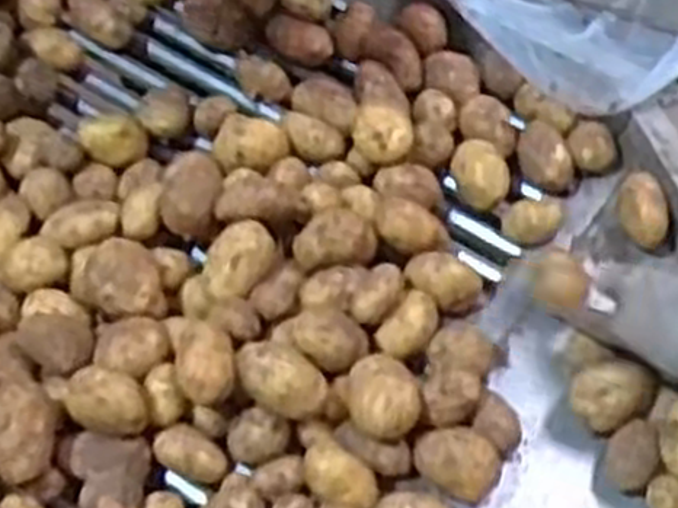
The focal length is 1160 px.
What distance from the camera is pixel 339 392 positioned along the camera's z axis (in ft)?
2.396

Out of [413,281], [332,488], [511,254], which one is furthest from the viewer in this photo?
[511,254]

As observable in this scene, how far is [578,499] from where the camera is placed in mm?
739

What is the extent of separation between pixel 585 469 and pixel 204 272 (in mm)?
278

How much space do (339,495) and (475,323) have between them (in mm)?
169

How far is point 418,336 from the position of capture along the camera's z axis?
2.542ft

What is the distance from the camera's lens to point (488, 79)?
937mm

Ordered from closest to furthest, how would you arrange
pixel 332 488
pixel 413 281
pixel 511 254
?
pixel 332 488
pixel 413 281
pixel 511 254

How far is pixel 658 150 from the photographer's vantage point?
0.844 m

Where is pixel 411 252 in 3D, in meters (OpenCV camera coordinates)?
(0.051, -0.001, 0.817)

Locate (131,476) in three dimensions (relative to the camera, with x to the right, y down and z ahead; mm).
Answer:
(-119, 128, 704)

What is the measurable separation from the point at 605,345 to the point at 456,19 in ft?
1.064

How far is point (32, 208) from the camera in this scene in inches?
33.38

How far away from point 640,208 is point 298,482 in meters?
0.313

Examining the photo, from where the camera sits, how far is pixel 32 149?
2.864 ft

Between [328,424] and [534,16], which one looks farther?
[534,16]

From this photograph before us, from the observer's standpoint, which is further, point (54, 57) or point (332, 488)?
point (54, 57)

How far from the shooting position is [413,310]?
0.776 m

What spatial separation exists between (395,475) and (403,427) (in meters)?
0.038

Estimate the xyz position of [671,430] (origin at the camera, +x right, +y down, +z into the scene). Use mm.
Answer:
(208, 110, 722)

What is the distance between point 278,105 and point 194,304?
0.223m

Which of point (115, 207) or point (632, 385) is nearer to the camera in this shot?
point (632, 385)

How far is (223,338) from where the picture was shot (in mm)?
720
